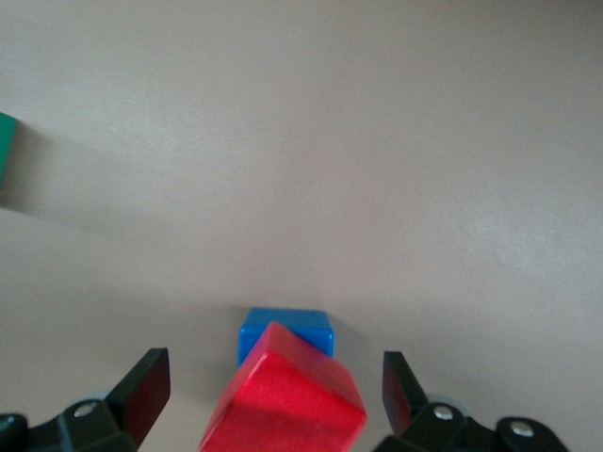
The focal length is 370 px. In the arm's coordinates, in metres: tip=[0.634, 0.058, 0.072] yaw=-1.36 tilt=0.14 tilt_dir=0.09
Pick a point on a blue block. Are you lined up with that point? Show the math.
Blue block: pixel (311, 325)
Spot straight below the gripper: (279, 360)
Gap right in the image ≈ 0.016 m
Gap up in the image ≈ 0.007 m
Image right, in the arm's axes = (cos(yaw), sin(yaw)) = (cos(-1.36), sin(-1.36)) = (0.209, -0.978)
Image up, in the arm's axes = (-sin(yaw), cos(yaw)) = (0.978, 0.209)
Move = gap right × image right + gap up × image up = 0.016 × (0.209, -0.978) + 0.007 × (0.978, 0.209) = (0.010, -0.014) m
New position = tip + move = (0.634, 0.058) + (0.010, -0.014) = (0.644, 0.044) m
Length of the move = √(0.010² + (-0.014)²) = 0.017 m
Lined up (within 0.02 m)? 0.017 < 0.02, so yes
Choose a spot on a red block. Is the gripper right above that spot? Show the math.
Red block: pixel (289, 399)
Spot straight below the gripper: (279, 360)
Gap right in the image ≈ 0.005 m
Gap up in the image ≈ -0.006 m
Image right, in the arm's axes = (cos(yaw), sin(yaw)) = (cos(-1.36), sin(-1.36)) = (0.209, -0.978)
Image up, in the arm's axes = (-sin(yaw), cos(yaw)) = (0.978, 0.209)
Move = gap right × image right + gap up × image up = 0.005 × (0.209, -0.978) + (-0.006) × (0.978, 0.209) = (-0.005, -0.006) m
New position = tip + move = (0.634, 0.058) + (-0.005, -0.006) = (0.629, 0.052) m
Length of the move = √((-0.005)² + (-0.006)²) = 0.008 m
Lined up (within 0.02 m)? 0.008 < 0.02, so yes
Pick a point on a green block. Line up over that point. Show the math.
Green block: pixel (7, 121)
Spot straight below the gripper: (279, 360)
Gap right in the image ≈ -0.169 m
Gap up in the image ≈ 0.128 m
Image right, in the arm's axes = (cos(yaw), sin(yaw)) = (cos(-1.36), sin(-1.36)) = (0.209, -0.978)
Image up, in the arm's axes = (-sin(yaw), cos(yaw)) = (0.978, 0.209)
Move = gap right × image right + gap up × image up = -0.169 × (0.209, -0.978) + 0.128 × (0.978, 0.209) = (0.090, 0.192) m
New position = tip + move = (0.634, 0.058) + (0.090, 0.192) = (0.724, 0.250) m
Length of the move = √(0.090² + 0.192²) = 0.212 m
Already lined up (within 0.02 m)? 0.212 ≥ 0.02, so no
